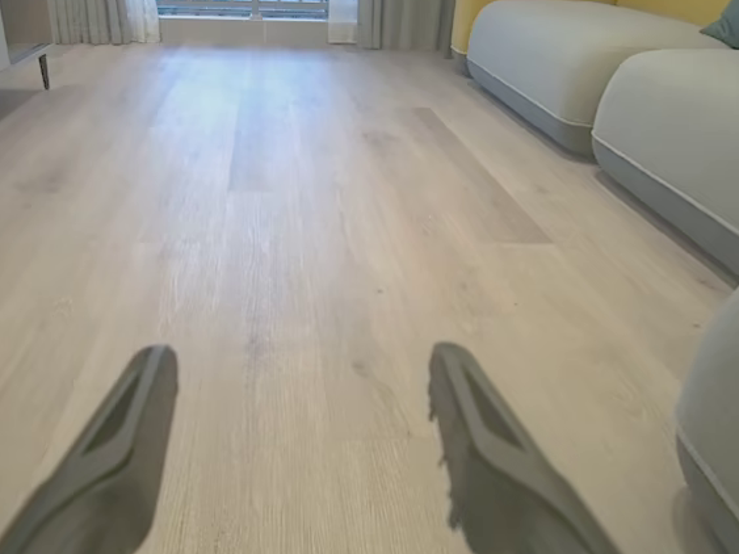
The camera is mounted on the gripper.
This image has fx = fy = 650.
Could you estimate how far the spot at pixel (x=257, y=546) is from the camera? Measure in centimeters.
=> 69 cm.
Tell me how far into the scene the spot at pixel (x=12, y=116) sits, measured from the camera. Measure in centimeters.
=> 212 cm.
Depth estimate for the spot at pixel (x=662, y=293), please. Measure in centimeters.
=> 127 cm.
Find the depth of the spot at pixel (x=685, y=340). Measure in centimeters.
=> 112 cm.
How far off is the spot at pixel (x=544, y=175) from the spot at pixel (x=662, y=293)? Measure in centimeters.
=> 67 cm.
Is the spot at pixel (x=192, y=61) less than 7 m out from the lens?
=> Yes.
